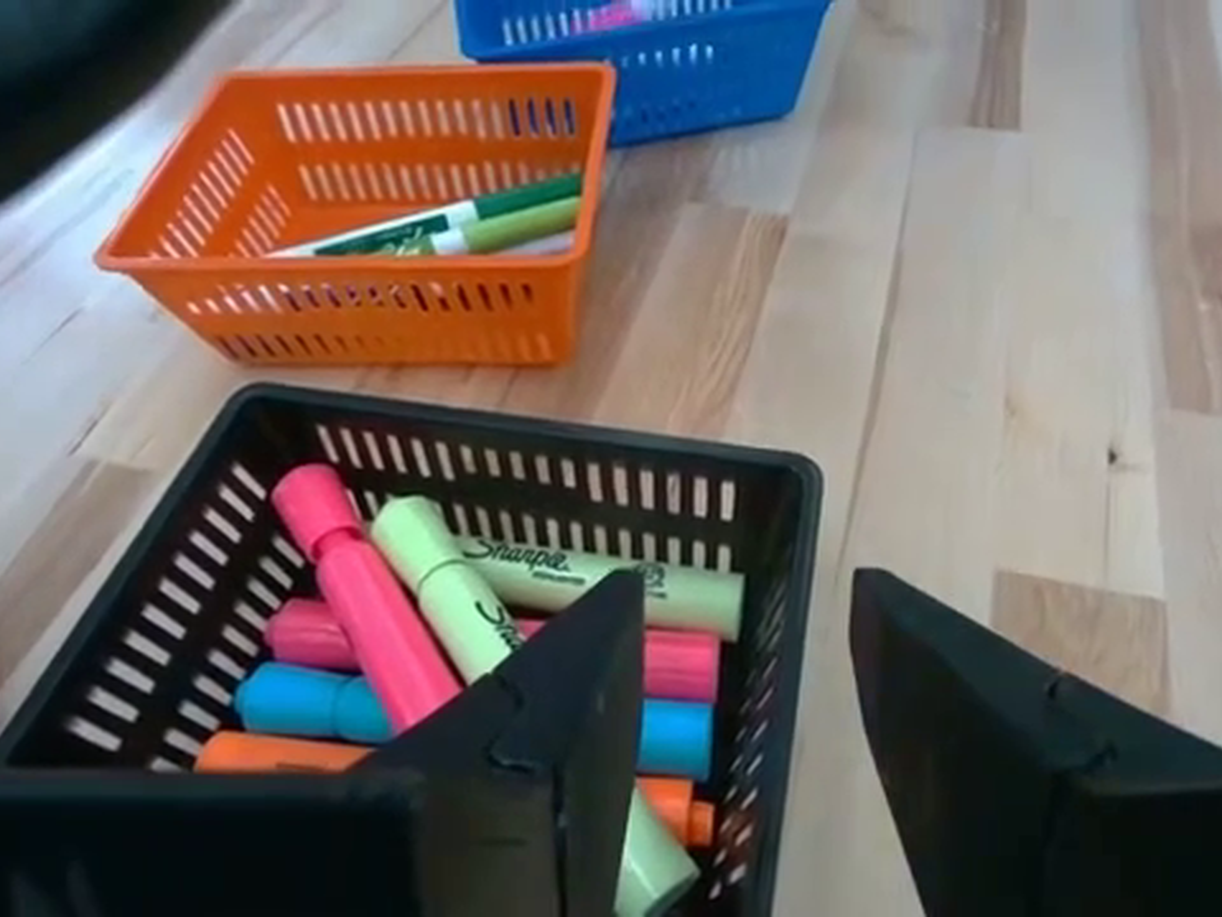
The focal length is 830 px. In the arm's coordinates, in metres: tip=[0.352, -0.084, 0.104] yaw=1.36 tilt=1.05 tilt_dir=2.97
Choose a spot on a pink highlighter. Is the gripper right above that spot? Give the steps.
Pink highlighter: pixel (385, 638)
Going straight down, the gripper lands at: (752, 770)
Gap right in the picture ≈ -0.083 m
Gap up in the picture ≈ 0.038 m
Picture right, in the arm's axes = (cos(yaw), sin(yaw)) = (cos(1.36), sin(1.36)) = (0.209, 0.978)
Picture up, in the arm's axes = (-sin(yaw), cos(yaw)) = (-0.978, 0.209)
Move = gap right * picture right + gap up * picture up = -0.083 * (0.209, 0.978) + 0.038 * (-0.978, 0.209) = (-0.055, -0.073) m
Goal = tip + move = (0.352, -0.084) + (-0.055, -0.073) = (0.297, -0.157) m
Length of the move = sqrt((-0.055)^2 + (-0.073)^2) = 0.091 m
Lined up (within 0.02 m)? 0.091 >= 0.02, so no
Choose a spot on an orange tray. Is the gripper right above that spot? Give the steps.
Orange tray: pixel (319, 151)
Going straight down, the gripper lands at: (752, 770)
Gap right in the picture ≈ -0.158 m
Gap up in the picture ≈ 0.251 m
Picture right, in the arm's axes = (cos(yaw), sin(yaw)) = (cos(1.36), sin(1.36)) = (0.209, 0.978)
Picture up, in the arm's axes = (-sin(yaw), cos(yaw)) = (-0.978, 0.209)
Move = gap right * picture right + gap up * picture up = -0.158 * (0.209, 0.978) + 0.251 * (-0.978, 0.209) = (-0.278, -0.102) m
Goal = tip + move = (0.352, -0.084) + (-0.278, -0.102) = (0.074, -0.186) m
Length of the move = sqrt((-0.278)^2 + (-0.102)^2) = 0.296 m
Lined up (within 0.02 m)? 0.296 >= 0.02, so no
